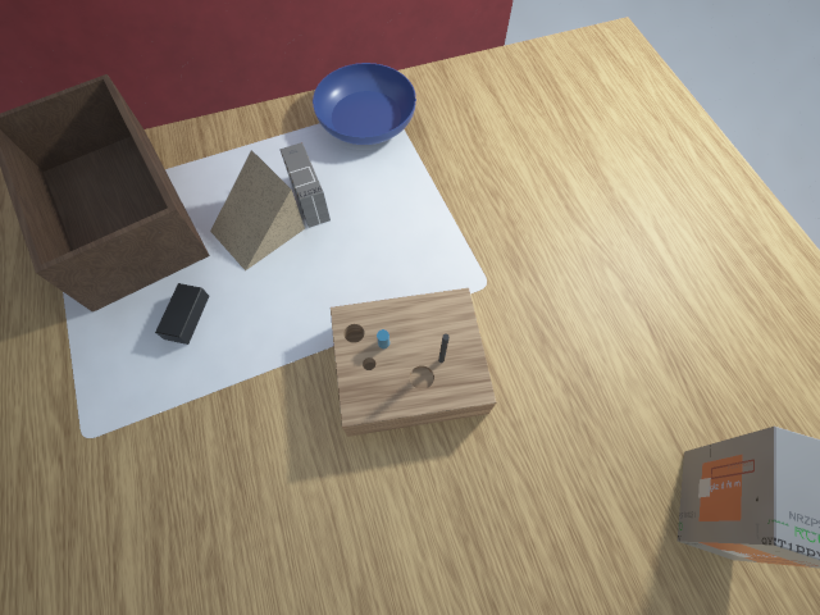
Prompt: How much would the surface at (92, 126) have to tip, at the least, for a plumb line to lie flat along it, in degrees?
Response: 0°

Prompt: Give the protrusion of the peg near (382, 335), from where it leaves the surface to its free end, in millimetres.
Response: 19 millimetres

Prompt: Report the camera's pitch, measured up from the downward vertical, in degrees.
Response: 25°

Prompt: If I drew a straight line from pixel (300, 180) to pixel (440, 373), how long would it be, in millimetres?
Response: 237 millimetres

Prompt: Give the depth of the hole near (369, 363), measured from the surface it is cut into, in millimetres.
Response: 13 millimetres

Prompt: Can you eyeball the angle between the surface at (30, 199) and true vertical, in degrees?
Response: 0°

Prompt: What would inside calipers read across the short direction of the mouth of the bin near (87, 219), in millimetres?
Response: 109 millimetres

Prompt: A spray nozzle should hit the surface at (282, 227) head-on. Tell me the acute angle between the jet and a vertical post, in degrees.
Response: 90°

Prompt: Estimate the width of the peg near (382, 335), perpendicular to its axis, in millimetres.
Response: 10 millimetres

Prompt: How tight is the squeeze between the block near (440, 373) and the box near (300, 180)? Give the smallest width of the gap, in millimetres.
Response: 117 millimetres

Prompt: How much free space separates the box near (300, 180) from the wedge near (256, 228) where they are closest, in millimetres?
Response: 4 millimetres

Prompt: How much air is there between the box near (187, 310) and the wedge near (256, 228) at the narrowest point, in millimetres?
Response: 42 millimetres

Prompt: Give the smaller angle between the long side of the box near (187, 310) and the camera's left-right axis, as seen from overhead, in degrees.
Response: 78°

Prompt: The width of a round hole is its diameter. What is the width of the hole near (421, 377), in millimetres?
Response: 20 millimetres

